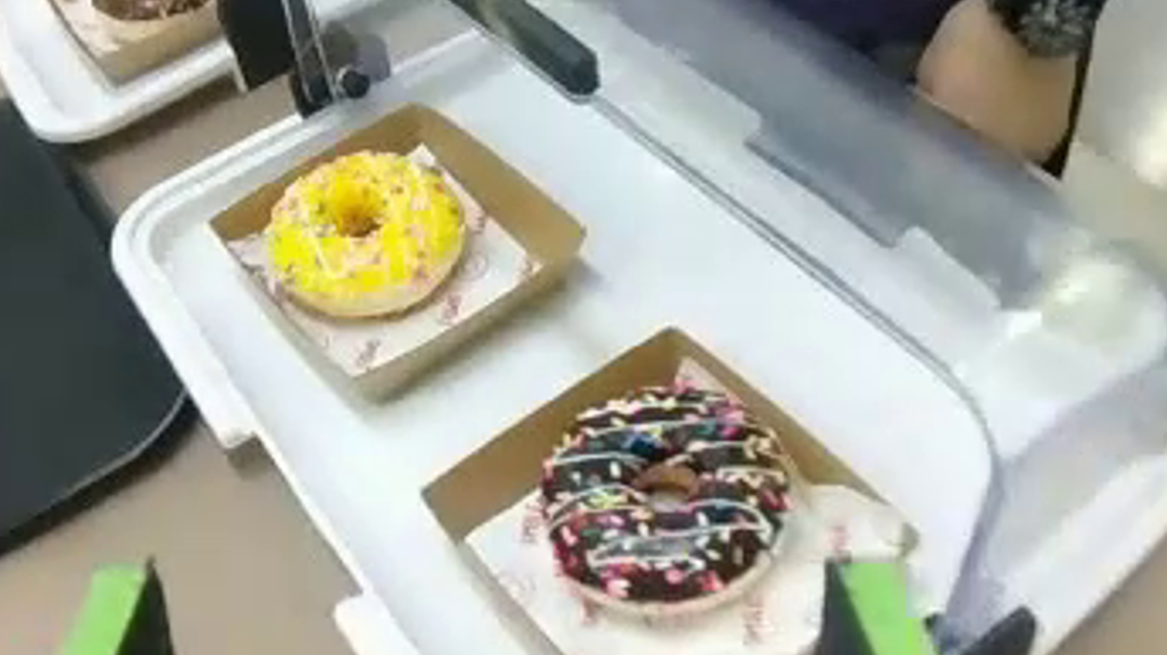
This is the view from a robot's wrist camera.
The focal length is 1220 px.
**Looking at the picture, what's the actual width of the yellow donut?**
Roughly 9.4 centimeters.

